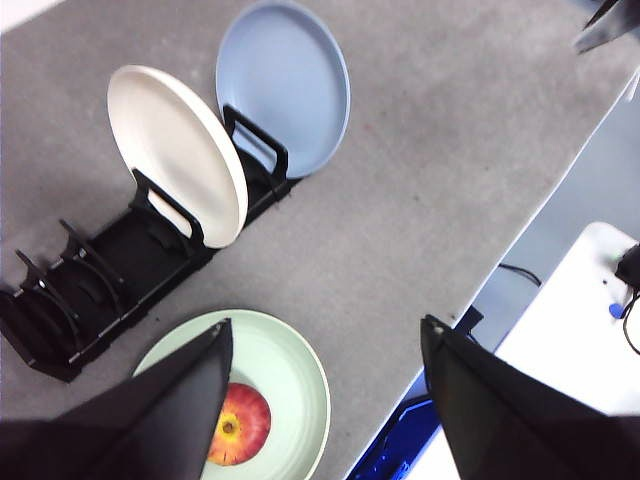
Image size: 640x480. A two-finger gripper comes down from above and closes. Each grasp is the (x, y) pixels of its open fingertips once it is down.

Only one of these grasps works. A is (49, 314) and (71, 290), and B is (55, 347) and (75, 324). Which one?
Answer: A

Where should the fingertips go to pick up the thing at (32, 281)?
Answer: [[41, 305], [69, 283]]

